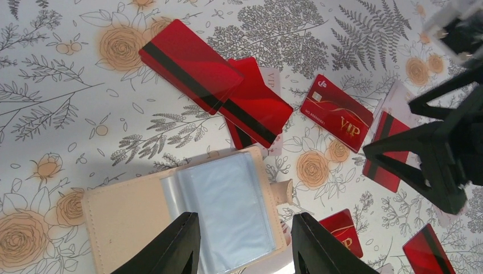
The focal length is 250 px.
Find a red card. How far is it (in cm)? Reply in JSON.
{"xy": [331, 108], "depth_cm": 27.9}
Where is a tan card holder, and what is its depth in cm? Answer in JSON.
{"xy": [125, 206], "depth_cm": 20.3}
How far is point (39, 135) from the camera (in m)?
0.195
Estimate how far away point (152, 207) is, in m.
0.207
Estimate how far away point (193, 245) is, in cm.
8.4
